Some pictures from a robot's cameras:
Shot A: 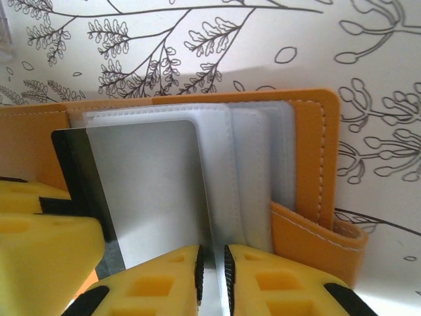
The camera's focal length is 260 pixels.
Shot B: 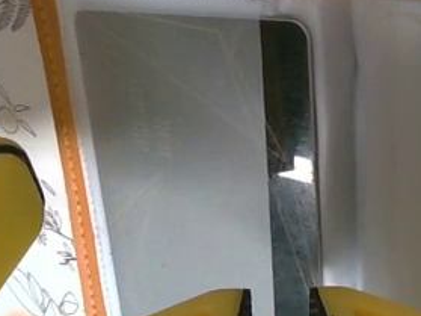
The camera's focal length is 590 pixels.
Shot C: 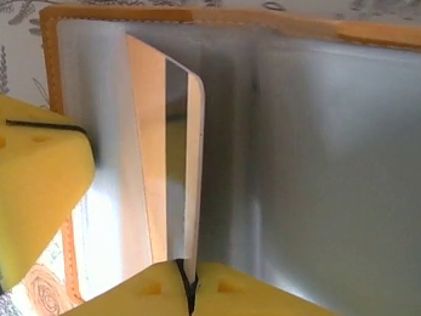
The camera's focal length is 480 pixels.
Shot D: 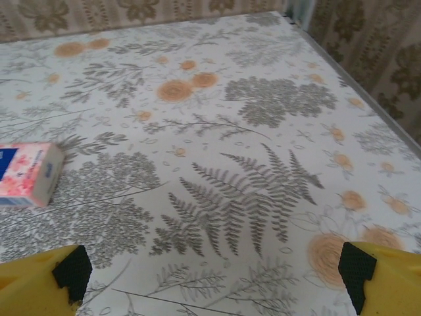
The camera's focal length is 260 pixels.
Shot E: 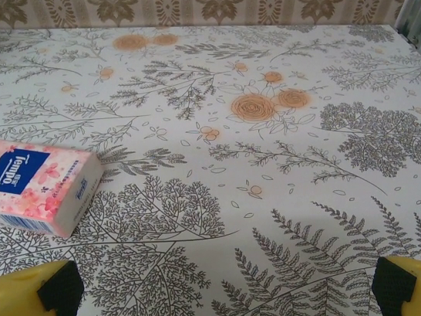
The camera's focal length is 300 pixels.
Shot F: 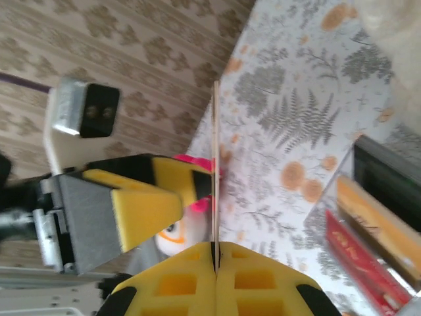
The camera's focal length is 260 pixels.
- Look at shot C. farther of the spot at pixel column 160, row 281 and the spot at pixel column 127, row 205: The spot at pixel column 127, row 205.
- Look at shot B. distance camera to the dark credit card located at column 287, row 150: 98mm.
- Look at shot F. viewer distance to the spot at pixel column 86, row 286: 436mm.
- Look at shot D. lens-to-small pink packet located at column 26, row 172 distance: 201mm.
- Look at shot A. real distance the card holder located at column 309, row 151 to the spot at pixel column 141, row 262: 77mm.
